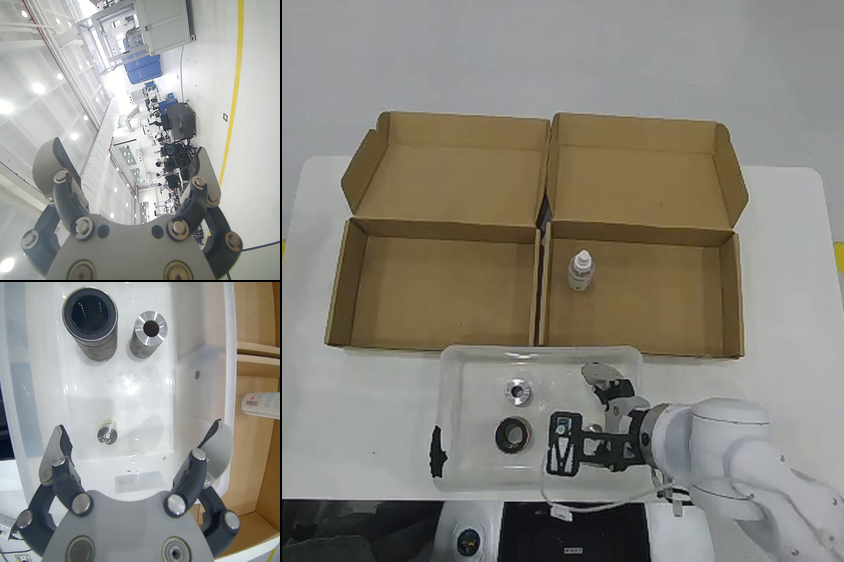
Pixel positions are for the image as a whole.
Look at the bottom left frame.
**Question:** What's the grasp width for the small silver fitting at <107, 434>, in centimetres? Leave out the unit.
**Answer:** 2.3

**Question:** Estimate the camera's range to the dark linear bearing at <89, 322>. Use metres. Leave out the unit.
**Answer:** 0.153

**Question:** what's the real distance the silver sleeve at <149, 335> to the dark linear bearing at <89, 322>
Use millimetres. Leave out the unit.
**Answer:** 76

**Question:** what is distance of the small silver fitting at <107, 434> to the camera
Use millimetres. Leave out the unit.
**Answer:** 152

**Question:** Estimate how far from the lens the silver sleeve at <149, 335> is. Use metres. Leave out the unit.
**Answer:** 0.152

